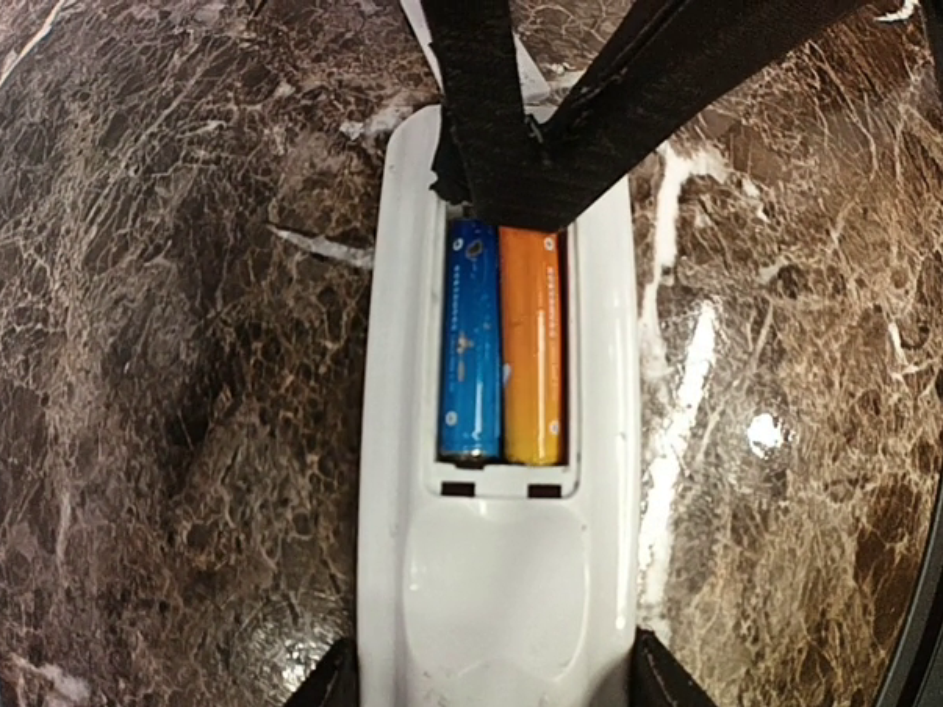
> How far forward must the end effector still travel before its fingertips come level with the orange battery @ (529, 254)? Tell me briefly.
Still 28mm.
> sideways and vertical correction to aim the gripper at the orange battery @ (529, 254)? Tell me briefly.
5mm right and 70mm up, then it's aligned.
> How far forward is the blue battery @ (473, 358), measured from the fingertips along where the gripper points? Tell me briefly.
19mm more.
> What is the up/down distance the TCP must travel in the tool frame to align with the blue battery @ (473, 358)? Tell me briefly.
I'd say 54mm up.
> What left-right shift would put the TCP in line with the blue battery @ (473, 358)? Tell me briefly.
Roughly 4mm left.
